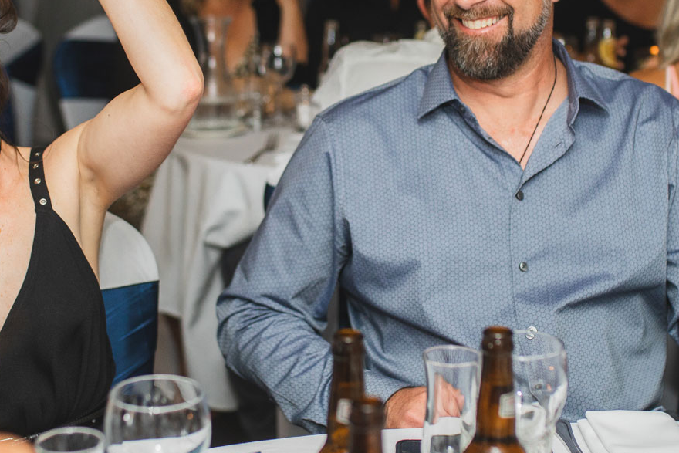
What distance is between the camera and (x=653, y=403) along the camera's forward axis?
2107 millimetres

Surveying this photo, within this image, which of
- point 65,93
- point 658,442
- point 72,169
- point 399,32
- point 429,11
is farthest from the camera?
point 399,32

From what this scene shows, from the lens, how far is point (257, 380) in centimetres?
200

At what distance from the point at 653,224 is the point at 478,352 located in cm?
88

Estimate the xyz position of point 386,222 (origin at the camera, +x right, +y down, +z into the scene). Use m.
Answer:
(0.08, -0.01, 2.03)

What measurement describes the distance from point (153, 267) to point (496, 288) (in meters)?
0.63

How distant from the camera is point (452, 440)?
1244 mm

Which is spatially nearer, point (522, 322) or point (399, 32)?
point (522, 322)

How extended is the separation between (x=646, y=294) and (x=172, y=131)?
2.91 ft

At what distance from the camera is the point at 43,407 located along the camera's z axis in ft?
6.20

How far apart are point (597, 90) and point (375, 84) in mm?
1502

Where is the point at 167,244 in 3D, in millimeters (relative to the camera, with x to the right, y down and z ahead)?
(-526, 52, 3530)

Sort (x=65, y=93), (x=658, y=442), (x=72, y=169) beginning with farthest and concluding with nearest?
1. (x=65, y=93)
2. (x=72, y=169)
3. (x=658, y=442)

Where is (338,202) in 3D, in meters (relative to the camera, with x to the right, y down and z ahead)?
(0.00, -0.04, 2.05)

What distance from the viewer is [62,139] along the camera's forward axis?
6.55 ft

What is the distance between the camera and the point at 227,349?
2.07 metres

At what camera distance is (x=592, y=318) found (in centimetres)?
202

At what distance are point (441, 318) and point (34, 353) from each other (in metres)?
0.68

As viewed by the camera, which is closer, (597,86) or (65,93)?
(597,86)

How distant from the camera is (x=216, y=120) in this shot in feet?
12.4

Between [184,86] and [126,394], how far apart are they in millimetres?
820

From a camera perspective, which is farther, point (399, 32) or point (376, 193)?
point (399, 32)

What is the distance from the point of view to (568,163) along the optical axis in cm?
203
